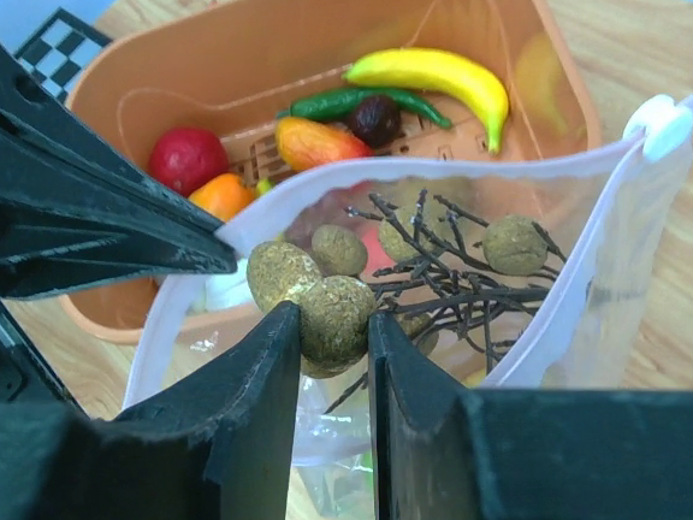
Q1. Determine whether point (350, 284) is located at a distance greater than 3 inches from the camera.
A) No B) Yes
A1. B

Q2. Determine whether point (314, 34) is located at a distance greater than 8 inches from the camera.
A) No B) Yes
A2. B

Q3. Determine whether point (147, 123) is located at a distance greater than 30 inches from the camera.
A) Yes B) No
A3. B

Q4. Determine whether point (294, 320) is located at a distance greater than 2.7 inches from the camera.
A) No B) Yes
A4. B

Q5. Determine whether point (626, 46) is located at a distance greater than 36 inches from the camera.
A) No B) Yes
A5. A

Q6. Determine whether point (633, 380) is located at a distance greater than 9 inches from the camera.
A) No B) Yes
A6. B

